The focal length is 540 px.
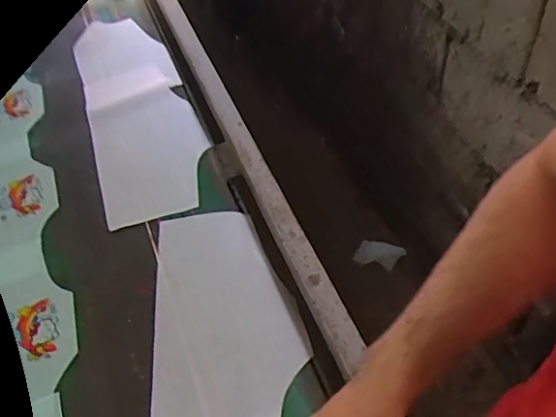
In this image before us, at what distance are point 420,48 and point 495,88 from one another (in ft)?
0.828

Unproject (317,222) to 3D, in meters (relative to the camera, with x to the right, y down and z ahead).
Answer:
(0.118, 0.042, 1.629)

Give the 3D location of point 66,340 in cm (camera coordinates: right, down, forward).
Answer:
(-24.8, 15.5, 63.6)

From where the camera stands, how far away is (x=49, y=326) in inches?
25.42

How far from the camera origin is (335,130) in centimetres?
152.1

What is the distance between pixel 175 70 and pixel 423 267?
1.029 metres

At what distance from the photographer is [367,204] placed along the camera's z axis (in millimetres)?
1630

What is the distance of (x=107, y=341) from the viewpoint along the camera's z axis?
63.9 centimetres

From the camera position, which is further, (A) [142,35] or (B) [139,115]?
(A) [142,35]

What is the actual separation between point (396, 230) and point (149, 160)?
1008 mm

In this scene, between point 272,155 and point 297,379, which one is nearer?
point 297,379

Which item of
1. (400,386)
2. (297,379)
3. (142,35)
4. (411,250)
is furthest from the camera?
(411,250)

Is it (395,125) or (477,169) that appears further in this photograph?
(395,125)

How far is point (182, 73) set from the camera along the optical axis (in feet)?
3.220

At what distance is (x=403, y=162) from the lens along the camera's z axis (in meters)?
1.596

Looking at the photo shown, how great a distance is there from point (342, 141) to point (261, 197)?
32.13 inches

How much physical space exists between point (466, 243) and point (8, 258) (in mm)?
576

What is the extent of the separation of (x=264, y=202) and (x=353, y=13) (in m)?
0.593

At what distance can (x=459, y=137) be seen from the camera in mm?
1090

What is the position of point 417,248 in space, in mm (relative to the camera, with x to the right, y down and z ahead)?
(427, 123, 1658)

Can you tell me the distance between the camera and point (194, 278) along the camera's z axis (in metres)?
0.668

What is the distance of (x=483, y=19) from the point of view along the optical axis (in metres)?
0.927

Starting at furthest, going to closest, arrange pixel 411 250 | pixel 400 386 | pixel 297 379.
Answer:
pixel 411 250 > pixel 297 379 > pixel 400 386
